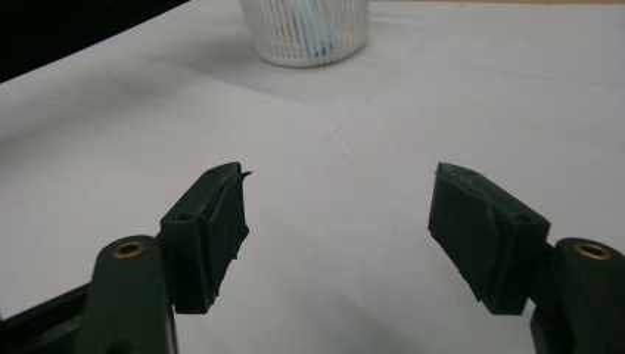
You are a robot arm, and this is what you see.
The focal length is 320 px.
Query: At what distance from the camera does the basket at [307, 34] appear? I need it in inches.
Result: The camera is 11.1 in from the basket at [307, 34].
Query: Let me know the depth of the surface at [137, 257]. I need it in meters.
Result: Close to 0.063 m.
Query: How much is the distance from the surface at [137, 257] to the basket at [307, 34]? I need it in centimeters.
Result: Straight line: 26.3 cm.
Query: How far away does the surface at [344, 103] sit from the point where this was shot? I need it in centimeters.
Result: Depth: 25.4 cm.
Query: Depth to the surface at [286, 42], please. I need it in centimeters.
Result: About 29.4 cm from the camera.
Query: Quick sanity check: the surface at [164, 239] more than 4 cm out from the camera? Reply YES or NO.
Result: YES.
